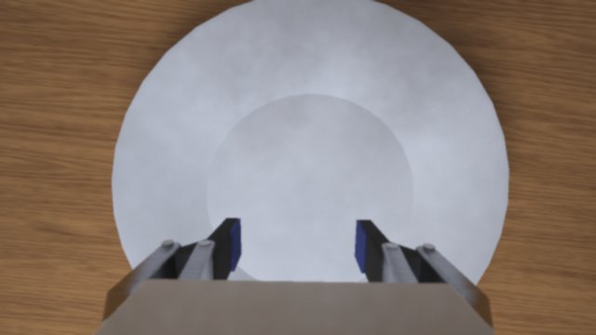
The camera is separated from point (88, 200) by 20 cm.
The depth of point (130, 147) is 17 cm.
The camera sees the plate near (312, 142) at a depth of 19 cm.
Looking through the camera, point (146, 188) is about 18 cm away.
